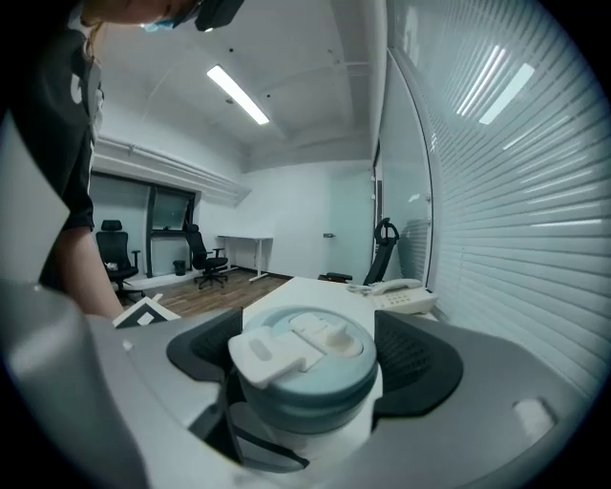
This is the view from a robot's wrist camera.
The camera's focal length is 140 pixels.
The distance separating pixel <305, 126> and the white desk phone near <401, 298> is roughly 3.53 m.
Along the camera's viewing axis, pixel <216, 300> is 1.80 m out.
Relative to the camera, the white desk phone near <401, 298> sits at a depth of 0.41 m.
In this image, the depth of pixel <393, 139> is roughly 0.94 m.
